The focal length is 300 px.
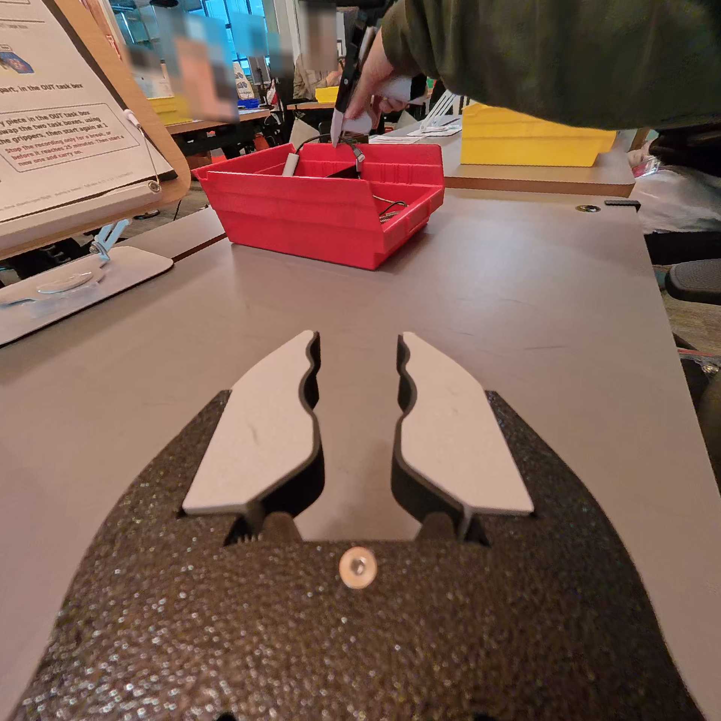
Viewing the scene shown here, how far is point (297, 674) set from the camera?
3.9 cm

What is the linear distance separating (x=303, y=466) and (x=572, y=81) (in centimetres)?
42.5

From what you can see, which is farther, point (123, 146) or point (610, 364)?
point (123, 146)

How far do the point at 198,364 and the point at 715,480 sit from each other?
0.36m

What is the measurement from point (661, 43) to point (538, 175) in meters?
0.38

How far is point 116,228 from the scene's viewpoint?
0.40 meters

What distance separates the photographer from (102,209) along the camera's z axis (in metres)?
0.31

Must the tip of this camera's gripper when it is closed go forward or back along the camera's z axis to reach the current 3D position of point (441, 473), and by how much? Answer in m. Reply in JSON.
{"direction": "back", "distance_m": 0.075}

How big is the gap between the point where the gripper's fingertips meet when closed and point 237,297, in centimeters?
26.6

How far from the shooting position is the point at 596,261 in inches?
14.13

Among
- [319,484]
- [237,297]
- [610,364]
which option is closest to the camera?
[319,484]

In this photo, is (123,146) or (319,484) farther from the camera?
(123,146)

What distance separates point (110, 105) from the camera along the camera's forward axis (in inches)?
13.35

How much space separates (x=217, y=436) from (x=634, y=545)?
0.655ft

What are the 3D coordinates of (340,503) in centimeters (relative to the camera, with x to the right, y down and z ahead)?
(-1.2, 8.3, 17.4)

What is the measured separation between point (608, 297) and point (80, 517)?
460 mm

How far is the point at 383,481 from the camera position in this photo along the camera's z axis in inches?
7.16

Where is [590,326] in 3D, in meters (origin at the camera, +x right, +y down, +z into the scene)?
(0.208, -0.030, 0.274)

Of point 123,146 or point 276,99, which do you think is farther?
point 276,99

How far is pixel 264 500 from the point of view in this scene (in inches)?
2.48

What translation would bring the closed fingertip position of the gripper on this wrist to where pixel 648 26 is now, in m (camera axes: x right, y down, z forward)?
(0.234, -0.260, 0.102)

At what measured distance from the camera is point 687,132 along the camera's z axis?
70.2 centimetres

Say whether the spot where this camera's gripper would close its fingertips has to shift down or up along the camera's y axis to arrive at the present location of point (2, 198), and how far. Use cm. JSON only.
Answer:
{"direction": "up", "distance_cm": 13.1}

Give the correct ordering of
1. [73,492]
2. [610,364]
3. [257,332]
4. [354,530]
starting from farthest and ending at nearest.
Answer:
1. [257,332]
2. [610,364]
3. [73,492]
4. [354,530]

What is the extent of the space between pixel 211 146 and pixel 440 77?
1.91 metres

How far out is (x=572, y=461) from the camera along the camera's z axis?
18.3 cm

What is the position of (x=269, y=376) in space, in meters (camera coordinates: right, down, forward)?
(-0.029, 0.005, 0.098)
